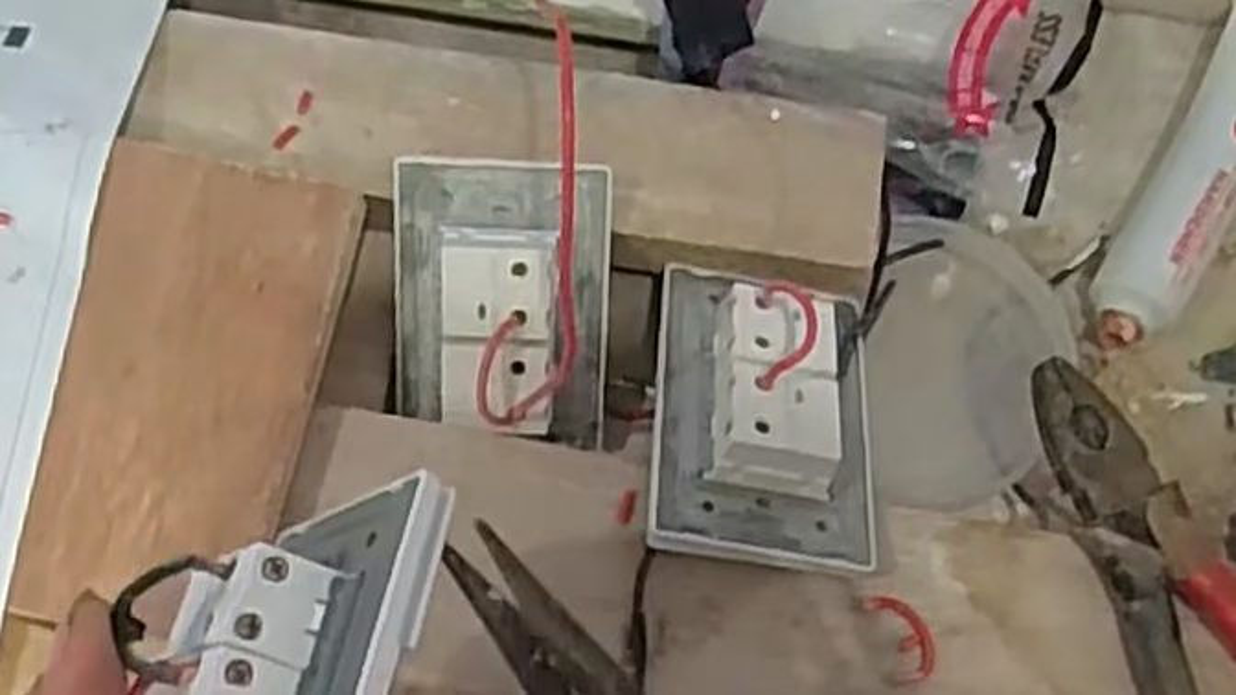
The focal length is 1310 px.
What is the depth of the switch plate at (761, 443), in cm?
46.0
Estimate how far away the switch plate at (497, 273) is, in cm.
47.2
